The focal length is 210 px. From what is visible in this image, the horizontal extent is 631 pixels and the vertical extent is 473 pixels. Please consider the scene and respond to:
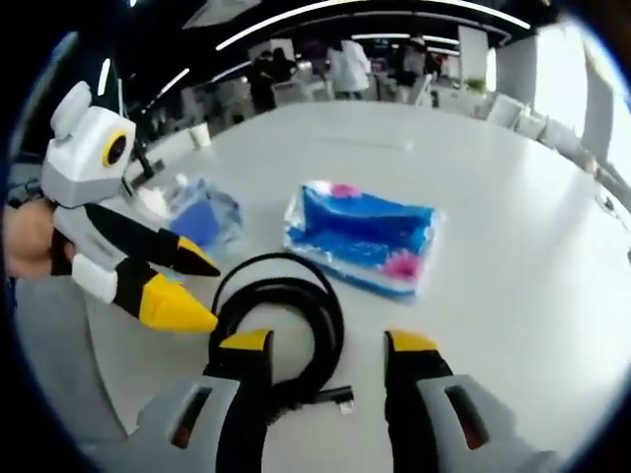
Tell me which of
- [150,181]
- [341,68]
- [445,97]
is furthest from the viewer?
[445,97]

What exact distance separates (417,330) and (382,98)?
376.9cm

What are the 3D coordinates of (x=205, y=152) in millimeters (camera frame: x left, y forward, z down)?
(384, 548, -283)

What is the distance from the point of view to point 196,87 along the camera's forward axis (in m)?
3.151

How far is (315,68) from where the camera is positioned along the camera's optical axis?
2.560 m

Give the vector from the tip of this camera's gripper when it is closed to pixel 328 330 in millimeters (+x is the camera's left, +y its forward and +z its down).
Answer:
(9, 4, 6)

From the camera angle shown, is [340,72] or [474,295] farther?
[340,72]

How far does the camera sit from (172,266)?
5.69 inches

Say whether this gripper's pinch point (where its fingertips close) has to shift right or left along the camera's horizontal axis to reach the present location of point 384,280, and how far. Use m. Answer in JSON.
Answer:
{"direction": "right", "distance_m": 0.035}

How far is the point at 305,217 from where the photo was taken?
0.665 feet

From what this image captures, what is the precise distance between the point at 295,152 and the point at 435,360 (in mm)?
404

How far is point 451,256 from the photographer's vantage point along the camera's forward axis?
0.557ft

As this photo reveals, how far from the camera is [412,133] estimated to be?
417 mm

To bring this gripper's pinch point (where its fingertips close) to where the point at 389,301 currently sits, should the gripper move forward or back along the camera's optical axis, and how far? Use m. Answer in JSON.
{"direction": "forward", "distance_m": 0.023}

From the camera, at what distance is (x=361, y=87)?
65.95 inches

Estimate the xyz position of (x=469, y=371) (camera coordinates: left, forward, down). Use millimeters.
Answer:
(-101, 97, 92)

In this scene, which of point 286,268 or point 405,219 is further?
point 286,268

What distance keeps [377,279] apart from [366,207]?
0.282 feet

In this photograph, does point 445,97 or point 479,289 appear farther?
point 445,97

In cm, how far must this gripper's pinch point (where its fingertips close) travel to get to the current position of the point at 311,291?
4.0

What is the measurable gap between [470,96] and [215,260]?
3.262 meters

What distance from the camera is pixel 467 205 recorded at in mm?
217

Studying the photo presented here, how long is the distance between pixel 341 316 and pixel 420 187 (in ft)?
0.667

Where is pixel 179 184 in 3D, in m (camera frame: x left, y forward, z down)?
(0.276, 0.316, -0.106)

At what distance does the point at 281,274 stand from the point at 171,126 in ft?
17.283

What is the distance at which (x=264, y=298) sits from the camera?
0.159 meters

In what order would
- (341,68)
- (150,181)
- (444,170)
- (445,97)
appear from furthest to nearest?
(445,97), (341,68), (150,181), (444,170)
